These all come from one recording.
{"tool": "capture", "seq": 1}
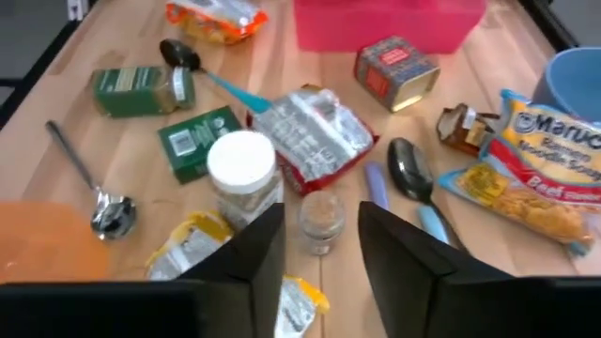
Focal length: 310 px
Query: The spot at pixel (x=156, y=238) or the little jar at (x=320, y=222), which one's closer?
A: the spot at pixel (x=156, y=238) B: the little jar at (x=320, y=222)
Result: B
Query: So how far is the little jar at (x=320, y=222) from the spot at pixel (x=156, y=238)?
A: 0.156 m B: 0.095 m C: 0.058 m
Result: A
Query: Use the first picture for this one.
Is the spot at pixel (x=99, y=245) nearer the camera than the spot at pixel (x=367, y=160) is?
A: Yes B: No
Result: A
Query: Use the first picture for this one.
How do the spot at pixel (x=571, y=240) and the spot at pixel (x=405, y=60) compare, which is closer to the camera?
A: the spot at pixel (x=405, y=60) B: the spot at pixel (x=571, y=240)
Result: B
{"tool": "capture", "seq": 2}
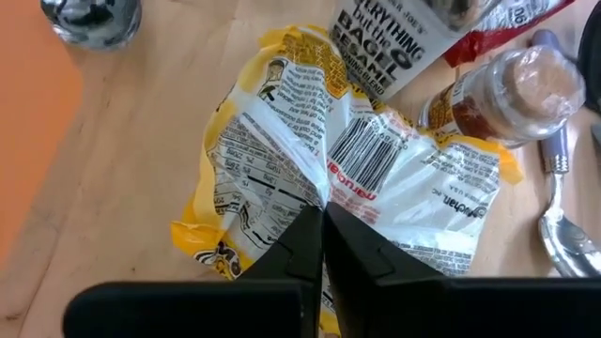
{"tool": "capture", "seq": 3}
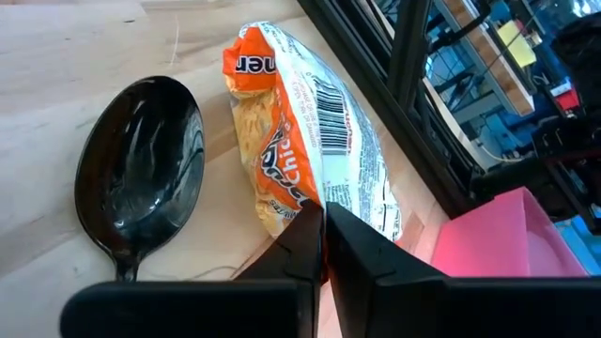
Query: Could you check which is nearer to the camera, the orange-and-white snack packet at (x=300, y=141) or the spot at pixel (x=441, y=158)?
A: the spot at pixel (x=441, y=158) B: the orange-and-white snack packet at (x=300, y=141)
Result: B
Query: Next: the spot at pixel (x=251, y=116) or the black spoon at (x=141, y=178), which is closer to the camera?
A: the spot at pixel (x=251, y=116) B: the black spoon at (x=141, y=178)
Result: B
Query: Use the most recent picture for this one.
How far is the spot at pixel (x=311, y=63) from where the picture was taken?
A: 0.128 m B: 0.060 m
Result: A
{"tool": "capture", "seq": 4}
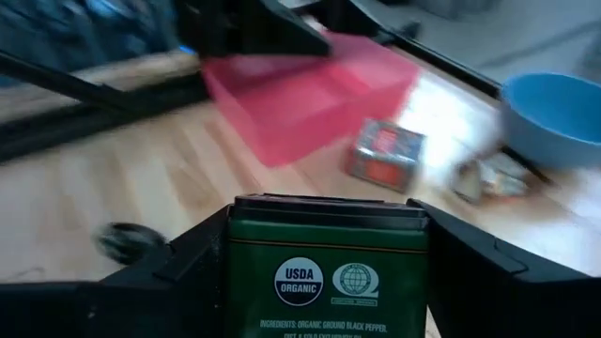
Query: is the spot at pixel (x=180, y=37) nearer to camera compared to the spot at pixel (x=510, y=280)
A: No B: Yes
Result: A
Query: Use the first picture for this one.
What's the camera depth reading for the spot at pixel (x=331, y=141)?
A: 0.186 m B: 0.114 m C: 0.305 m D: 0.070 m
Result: C
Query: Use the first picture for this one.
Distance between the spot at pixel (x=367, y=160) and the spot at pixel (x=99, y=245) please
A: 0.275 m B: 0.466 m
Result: A
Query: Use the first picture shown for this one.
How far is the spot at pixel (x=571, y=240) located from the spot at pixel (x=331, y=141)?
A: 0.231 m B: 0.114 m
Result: A
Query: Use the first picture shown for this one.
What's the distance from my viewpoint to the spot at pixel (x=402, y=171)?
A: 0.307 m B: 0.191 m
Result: A
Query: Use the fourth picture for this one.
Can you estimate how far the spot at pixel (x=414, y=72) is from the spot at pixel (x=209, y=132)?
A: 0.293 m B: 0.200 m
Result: A
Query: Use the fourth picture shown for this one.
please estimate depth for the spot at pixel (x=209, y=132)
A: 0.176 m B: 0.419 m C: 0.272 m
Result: B
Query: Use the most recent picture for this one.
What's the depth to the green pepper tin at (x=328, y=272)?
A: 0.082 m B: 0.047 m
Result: A
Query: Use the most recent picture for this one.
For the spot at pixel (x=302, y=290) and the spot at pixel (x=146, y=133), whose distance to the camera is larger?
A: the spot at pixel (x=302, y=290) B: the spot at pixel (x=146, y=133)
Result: B
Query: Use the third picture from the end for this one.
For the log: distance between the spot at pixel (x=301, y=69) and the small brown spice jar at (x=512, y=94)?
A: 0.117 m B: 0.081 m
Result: B
